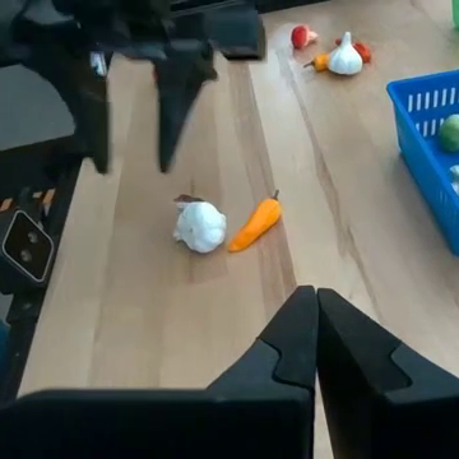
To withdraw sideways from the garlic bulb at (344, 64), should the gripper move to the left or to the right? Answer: Left
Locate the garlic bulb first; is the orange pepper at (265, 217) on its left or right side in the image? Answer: Left
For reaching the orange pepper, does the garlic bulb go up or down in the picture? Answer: Down
